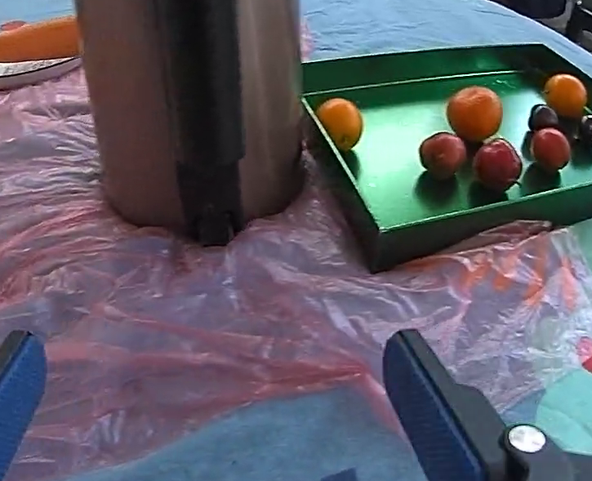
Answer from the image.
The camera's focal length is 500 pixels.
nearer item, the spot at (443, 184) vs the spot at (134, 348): The spot at (134, 348).
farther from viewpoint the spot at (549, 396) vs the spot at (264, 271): The spot at (264, 271).
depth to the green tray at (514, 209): 288 millimeters.
